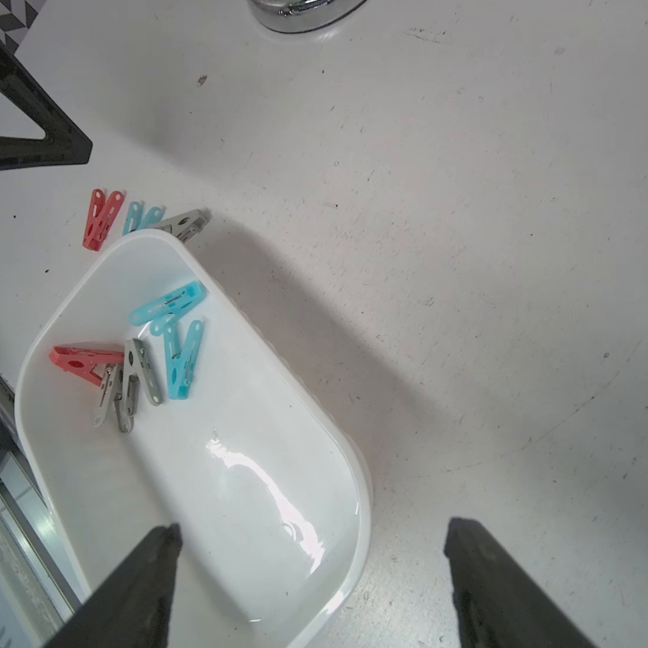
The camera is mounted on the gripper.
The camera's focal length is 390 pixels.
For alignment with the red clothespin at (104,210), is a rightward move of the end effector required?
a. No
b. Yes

a

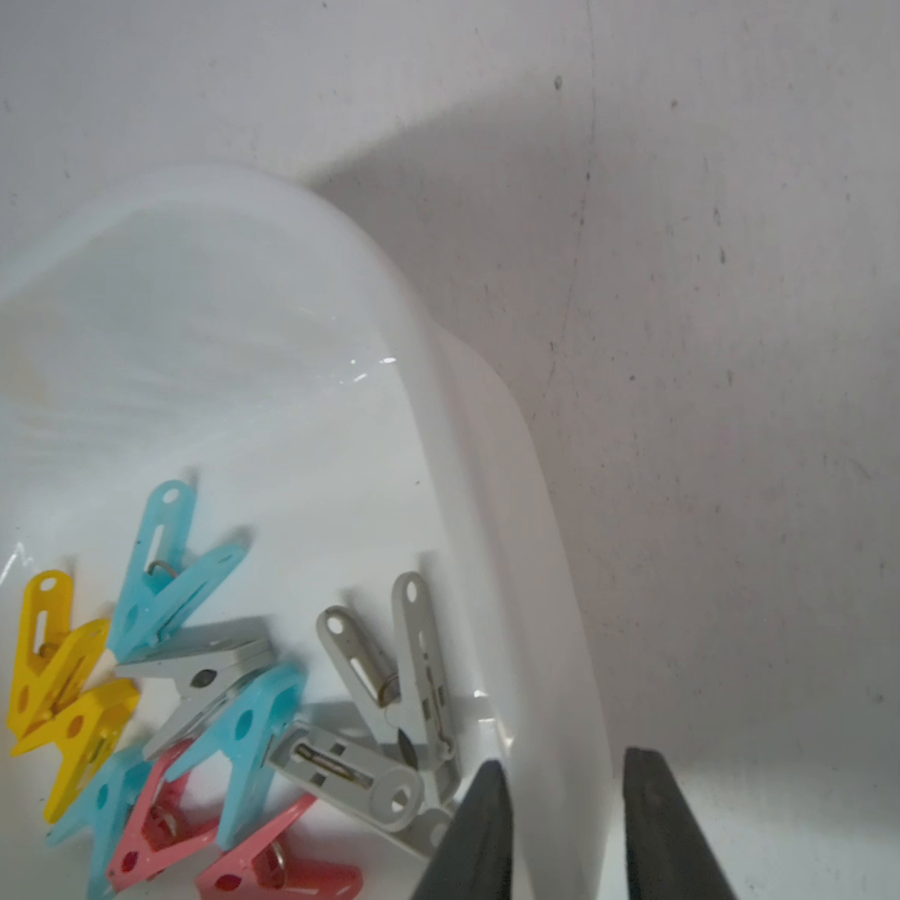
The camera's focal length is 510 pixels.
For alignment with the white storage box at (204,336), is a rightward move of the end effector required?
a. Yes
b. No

b

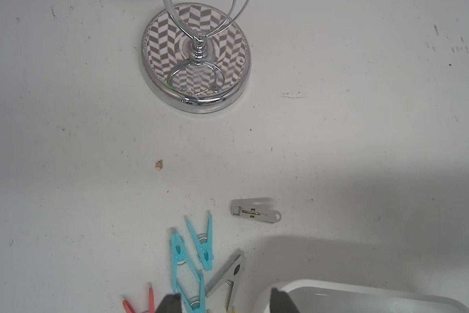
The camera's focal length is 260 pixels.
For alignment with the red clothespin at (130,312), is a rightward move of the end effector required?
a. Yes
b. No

b

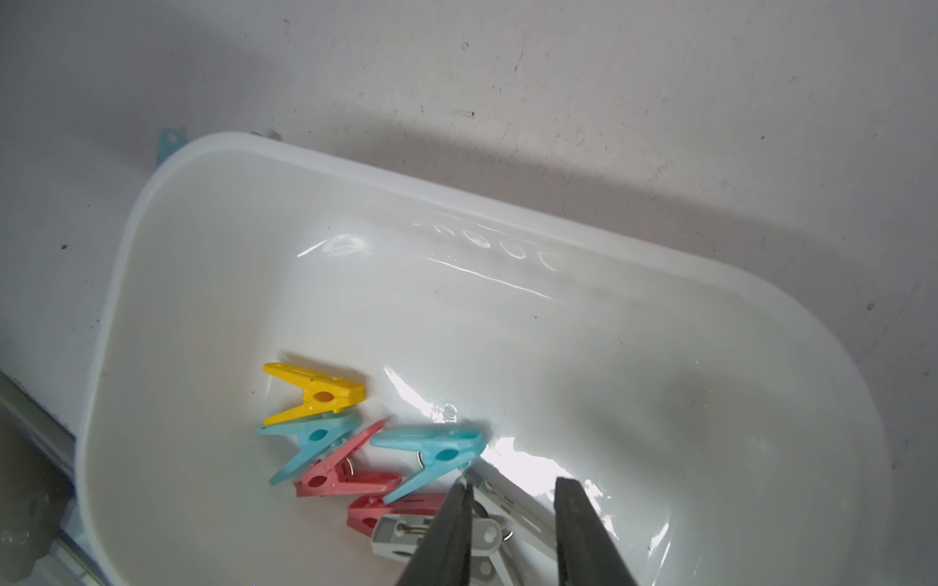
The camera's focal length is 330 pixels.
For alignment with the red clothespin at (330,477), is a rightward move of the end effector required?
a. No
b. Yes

a

